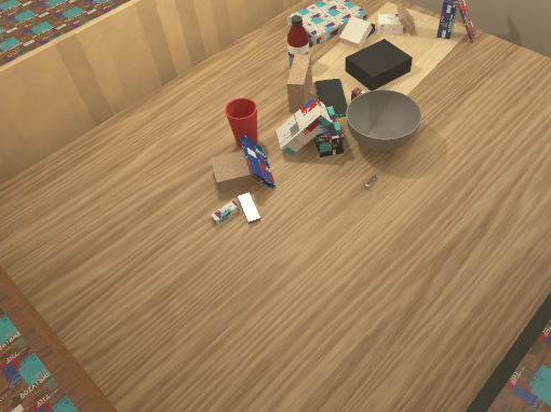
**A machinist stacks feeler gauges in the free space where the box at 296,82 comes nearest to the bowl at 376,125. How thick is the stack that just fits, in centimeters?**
~13 cm

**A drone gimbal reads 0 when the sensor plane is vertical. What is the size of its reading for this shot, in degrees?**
~51°

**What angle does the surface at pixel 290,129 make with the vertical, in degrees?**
~50°

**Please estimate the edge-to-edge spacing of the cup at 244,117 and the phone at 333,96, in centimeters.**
~19 cm

